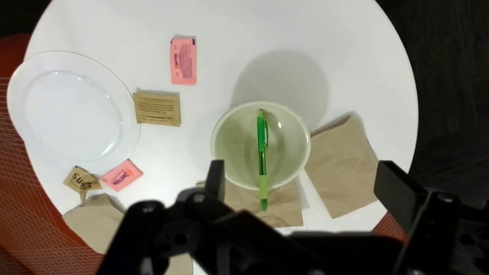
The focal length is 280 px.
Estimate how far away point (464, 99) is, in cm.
117.9
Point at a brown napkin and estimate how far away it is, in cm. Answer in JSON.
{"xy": [342, 163], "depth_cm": 45.3}
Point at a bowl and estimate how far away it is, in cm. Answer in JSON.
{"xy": [233, 138], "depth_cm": 41.3}
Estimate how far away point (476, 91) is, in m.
1.165
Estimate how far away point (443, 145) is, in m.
1.267
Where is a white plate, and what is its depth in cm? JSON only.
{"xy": [70, 102], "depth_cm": 39.6}
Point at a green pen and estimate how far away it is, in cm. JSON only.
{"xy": [262, 126], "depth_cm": 39.4}
